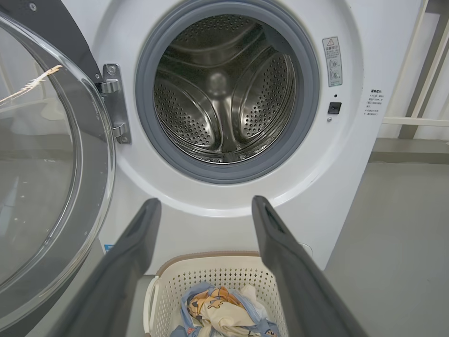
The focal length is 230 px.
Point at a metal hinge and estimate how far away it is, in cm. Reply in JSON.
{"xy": [112, 90], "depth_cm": 36.1}
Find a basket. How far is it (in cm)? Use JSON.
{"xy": [237, 270], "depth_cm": 52.4}
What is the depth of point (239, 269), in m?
0.522
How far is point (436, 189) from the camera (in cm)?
100.5
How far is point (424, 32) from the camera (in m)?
1.086
